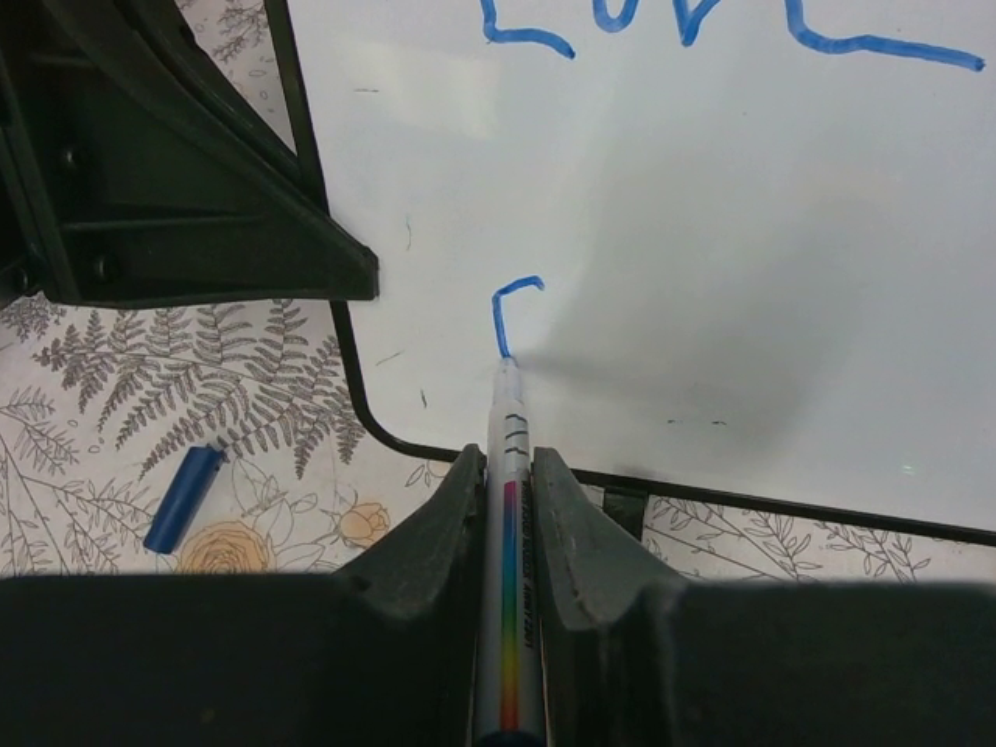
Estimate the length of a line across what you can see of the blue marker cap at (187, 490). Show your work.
Physical size ≈ 4.3 cm
Endpoints: (156, 551), (211, 444)
Size in the image = √((211 - 156)² + (551 - 444)²) = 120 px
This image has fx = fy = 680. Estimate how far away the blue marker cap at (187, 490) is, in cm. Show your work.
Depth = focal length × physical size / size in the image = 680 × 4.3 / 120 = 24.4 cm
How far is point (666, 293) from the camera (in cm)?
17.8
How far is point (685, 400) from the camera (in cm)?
19.6
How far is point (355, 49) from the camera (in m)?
0.16
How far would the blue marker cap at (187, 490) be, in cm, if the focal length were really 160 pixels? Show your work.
Depth = focal length × physical size / size in the image = 160 × 4.3 / 120 = 5.7 cm
